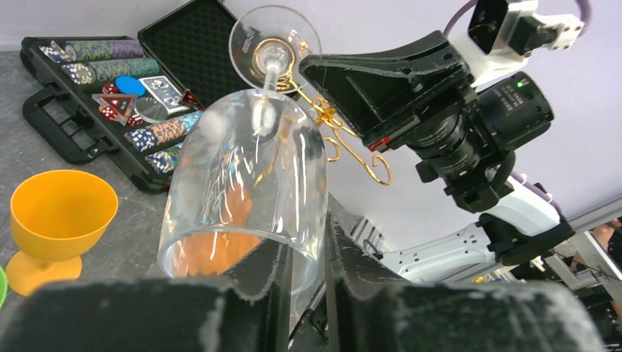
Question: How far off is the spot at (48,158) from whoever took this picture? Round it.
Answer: 19 in

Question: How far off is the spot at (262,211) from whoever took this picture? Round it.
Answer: 5 in

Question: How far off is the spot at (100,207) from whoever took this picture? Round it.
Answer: 14 in

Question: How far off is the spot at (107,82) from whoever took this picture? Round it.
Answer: 22 in

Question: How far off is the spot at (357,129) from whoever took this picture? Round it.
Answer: 11 in

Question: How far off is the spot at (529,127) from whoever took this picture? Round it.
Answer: 11 in

